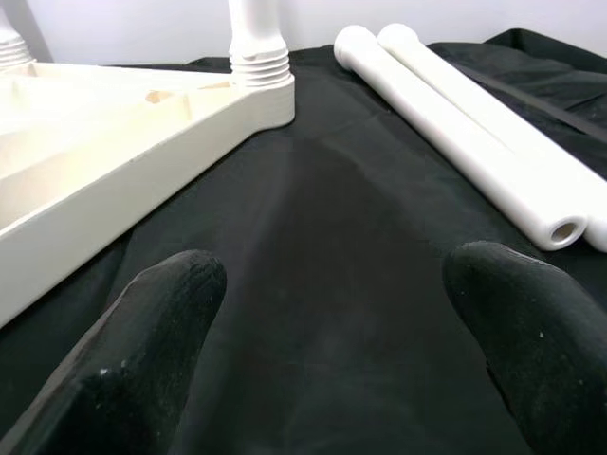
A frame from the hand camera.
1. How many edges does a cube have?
A cube has twelve edges.
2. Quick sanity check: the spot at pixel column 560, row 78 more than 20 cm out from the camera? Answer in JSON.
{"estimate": true}
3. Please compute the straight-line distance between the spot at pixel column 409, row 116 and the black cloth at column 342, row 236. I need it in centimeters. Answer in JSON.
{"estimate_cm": 14.6}
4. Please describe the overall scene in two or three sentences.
The view shows a surface covered in black cloth, with two dark gripper fingers in the foreground. A white frame with upright legs stands on the left, and two loose white tubular pieces lie on the right. A pale wall is visible behind them.
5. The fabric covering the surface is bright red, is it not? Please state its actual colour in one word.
Black
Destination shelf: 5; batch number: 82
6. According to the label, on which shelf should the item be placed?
The item should be placed on shelf 5.
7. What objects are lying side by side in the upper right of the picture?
Two white tubular legs
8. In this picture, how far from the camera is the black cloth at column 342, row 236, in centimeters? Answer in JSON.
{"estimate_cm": 19.8}
